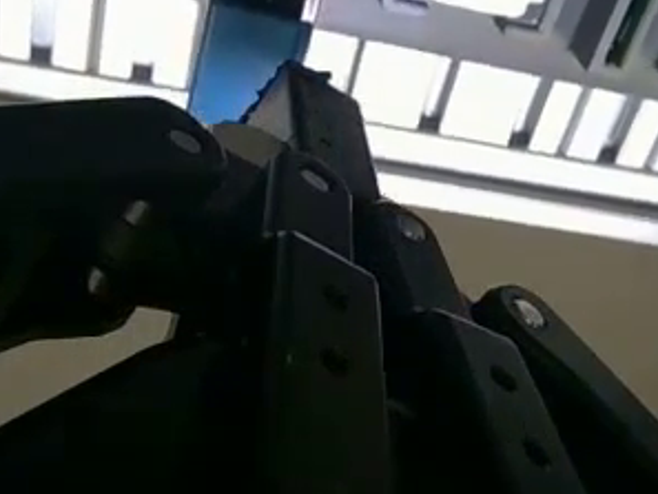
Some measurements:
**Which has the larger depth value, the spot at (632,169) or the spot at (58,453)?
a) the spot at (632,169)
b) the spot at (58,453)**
a

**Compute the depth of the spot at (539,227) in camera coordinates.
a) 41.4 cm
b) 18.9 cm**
a

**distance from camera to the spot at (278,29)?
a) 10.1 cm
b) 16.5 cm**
b

